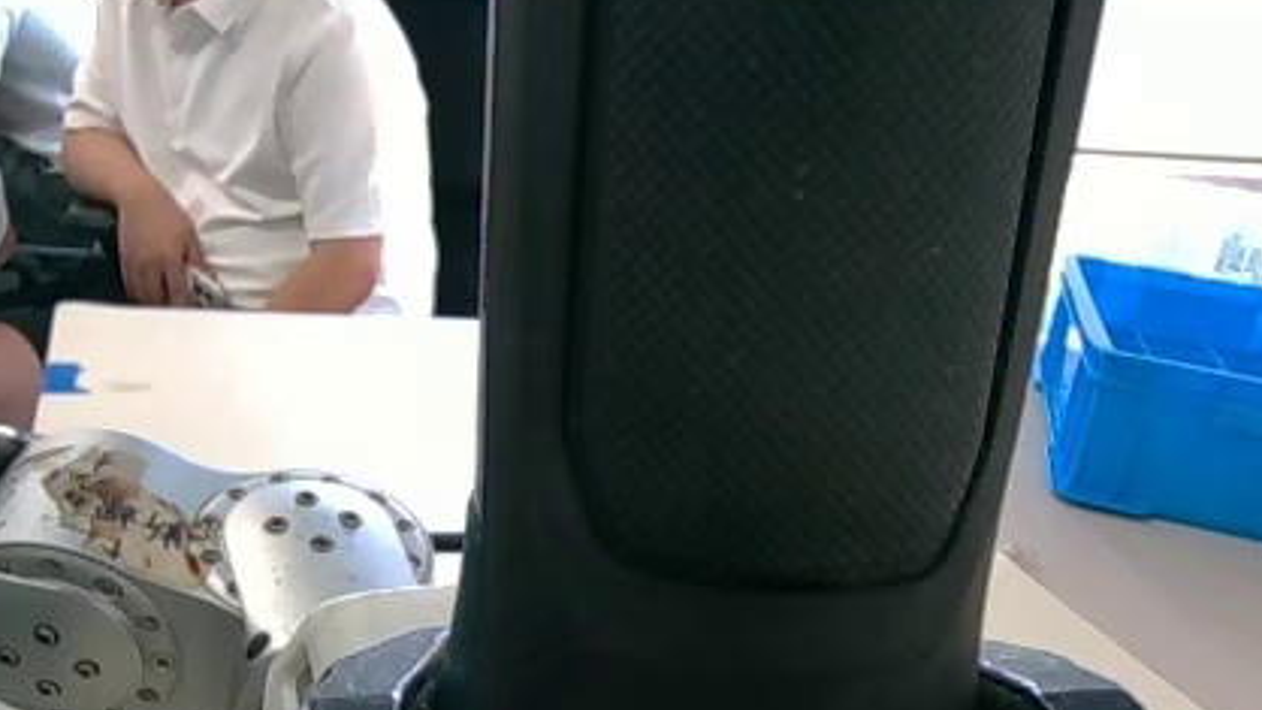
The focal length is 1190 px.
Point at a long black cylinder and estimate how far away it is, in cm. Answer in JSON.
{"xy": [795, 37], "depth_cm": 5.7}
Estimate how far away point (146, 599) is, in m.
0.251
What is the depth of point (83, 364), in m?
0.594
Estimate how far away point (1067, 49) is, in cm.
6.1
